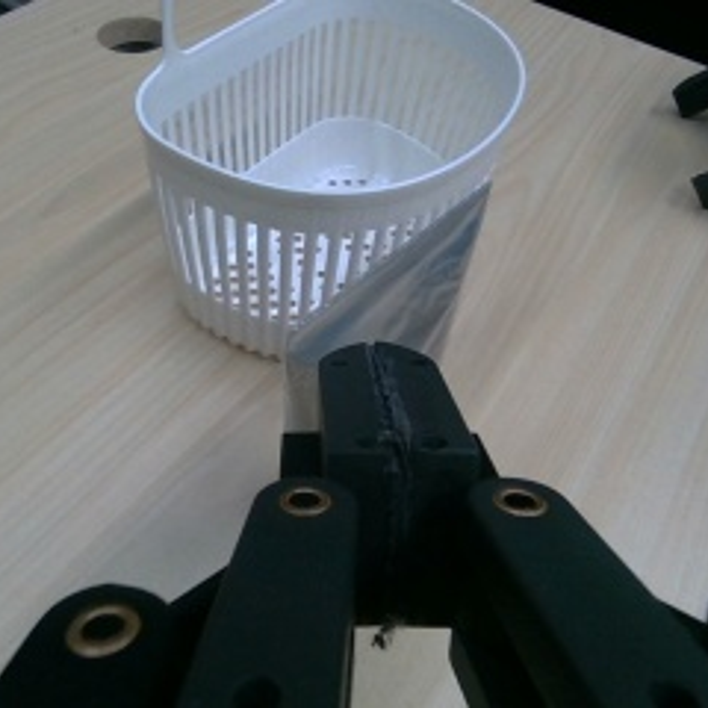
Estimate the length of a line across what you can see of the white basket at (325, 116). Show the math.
True span ≈ 12.0 cm
Edge pixels: (151, 178), (488, 178)
Span in pixels = 488 - 151 = 337 px
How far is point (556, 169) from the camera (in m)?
0.382
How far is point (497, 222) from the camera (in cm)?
34.9
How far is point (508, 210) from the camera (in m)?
0.356
